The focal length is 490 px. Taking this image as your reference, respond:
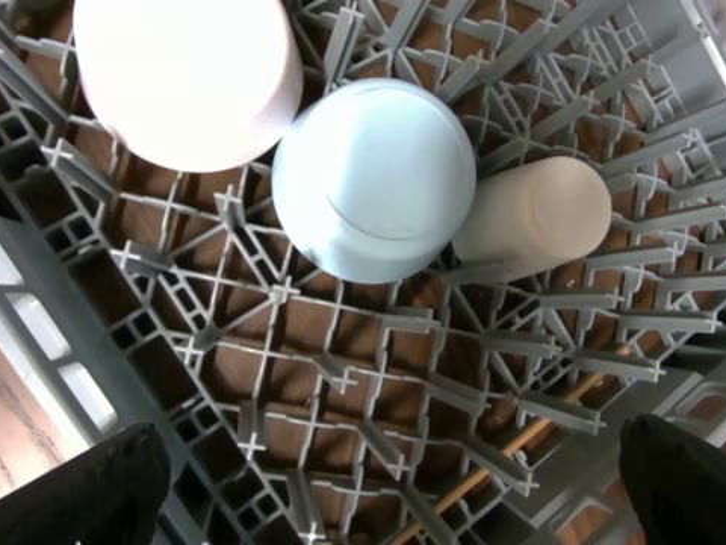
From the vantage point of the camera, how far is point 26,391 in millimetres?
295

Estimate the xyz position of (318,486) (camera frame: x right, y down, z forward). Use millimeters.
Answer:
(-29, 138, 318)

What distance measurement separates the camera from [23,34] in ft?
1.001

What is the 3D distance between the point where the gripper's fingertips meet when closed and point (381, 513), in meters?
0.266

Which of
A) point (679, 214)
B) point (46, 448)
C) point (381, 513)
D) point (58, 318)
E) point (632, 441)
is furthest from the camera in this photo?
point (679, 214)

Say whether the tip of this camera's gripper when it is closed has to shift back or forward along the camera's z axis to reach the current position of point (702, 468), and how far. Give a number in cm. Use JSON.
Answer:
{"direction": "back", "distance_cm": 2.9}

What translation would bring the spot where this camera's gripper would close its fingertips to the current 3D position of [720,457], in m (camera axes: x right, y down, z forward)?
(0.048, -0.007, -0.027)

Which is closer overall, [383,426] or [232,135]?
[232,135]

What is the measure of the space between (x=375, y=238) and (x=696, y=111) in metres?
0.315

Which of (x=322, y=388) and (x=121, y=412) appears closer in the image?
(x=121, y=412)

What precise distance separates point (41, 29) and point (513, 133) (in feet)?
1.039

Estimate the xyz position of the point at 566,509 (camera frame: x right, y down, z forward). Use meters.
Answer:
(0.131, 0.152, 0.307)

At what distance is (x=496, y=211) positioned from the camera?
282mm

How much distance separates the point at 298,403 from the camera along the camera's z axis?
0.324m

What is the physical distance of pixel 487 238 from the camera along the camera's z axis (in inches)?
11.50

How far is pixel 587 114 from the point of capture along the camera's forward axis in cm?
37.4

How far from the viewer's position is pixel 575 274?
1.221ft

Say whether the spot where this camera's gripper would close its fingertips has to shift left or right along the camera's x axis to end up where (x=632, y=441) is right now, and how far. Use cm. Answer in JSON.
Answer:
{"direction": "right", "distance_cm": 4.3}

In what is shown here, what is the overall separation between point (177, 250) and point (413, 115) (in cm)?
16.4

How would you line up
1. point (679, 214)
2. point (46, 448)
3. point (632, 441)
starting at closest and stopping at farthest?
point (632, 441) → point (46, 448) → point (679, 214)

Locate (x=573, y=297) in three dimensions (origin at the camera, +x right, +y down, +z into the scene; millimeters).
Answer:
(144, 17, 327)

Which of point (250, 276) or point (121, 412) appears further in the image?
point (250, 276)

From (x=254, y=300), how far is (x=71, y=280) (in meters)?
0.105

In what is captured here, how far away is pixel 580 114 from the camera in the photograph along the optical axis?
1.139ft

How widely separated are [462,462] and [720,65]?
0.351 metres

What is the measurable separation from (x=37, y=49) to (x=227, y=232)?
0.154 meters

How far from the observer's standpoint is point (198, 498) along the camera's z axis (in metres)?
0.293
